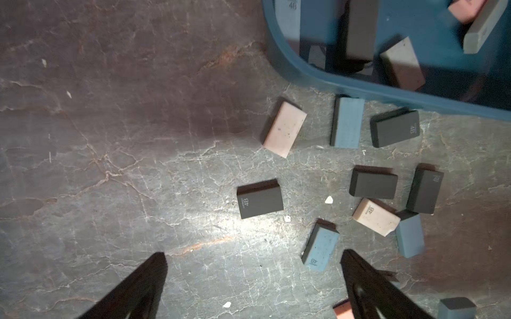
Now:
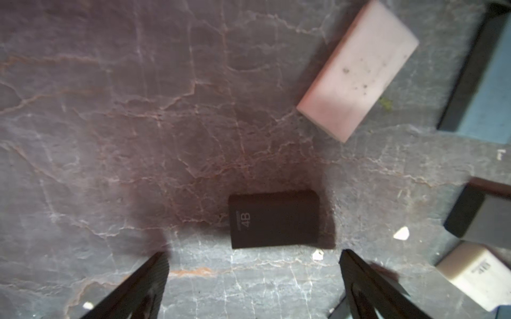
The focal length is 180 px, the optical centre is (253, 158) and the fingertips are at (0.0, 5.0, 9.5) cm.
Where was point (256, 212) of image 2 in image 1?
[251, 198]
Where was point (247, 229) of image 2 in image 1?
[247, 206]
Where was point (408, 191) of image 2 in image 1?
[325, 177]
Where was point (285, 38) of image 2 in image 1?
[253, 117]
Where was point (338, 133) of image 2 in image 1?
[282, 154]
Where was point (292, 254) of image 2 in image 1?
[274, 220]
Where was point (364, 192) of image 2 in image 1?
[303, 180]
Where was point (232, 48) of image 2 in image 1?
[230, 125]
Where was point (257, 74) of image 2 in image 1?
[243, 133]
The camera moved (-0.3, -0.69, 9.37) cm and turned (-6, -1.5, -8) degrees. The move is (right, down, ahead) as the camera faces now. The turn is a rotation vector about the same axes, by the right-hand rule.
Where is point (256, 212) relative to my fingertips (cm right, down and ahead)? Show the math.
Same point in image 1: (251, 198)
Lens distortion: small
Corrected for the turn = (251, 198) rotated by (6, 1.5, 8) degrees = (252, 178)
Parallax in y = 178 - 212 = -34 px
Pixels from centre = 178 - 158 = 20 px
Depth = (focal length · move down - pixels from centre · move ahead) / parallax = (180 · (-0.69) - 20 · 9.37) / (-34) = (-124.2 - 187.4) / (-34) = -311.6 / (-34) = 9.2 cm
Right of the camera ≈ 0.1 cm
Down from the camera ≈ 2.6 cm
Offset = (right, down, depth) - fingertips = (0.1, 2.6, 9.2) - (0.0, 5.0, 9.5) = (0.1, -2.4, -0.3) cm
Is that point where the fingertips would close? no
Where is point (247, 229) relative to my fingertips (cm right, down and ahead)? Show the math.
Same point in image 1: (247, 206)
Lens distortion: small
Corrected for the turn = (247, 206) rotated by (6, 1.5, 8) degrees = (247, 185)
Parallax in y = 185 - 229 = -44 px
Pixels from centre = 185 - 158 = 27 px
Depth = (focal length · move down - pixels from centre · move ahead) / parallax = (180 · (-0.69) - 27 · 9.37) / (-44) = (-124.2 - 252.99) / (-44) = -377.19 / (-44) = 8.6 cm
Right of the camera ≈ -0.3 cm
Down from the camera ≈ 3.2 cm
Offset = (right, down, depth) - fingertips = (-0.3, 3.2, 8.6) - (0.0, 5.0, 9.5) = (-0.3, -1.8, -0.9) cm
Is that point where the fingertips would close? no
